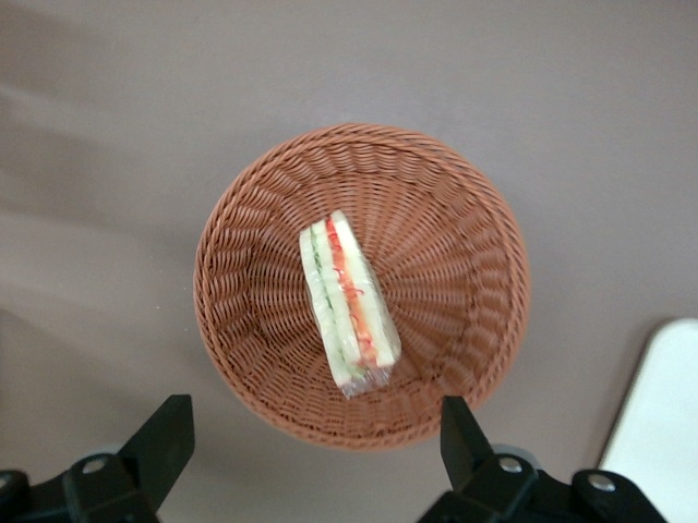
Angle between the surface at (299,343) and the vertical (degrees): 84°
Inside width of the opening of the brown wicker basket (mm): 274mm
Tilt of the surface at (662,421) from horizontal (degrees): 0°
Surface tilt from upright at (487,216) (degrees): 24°
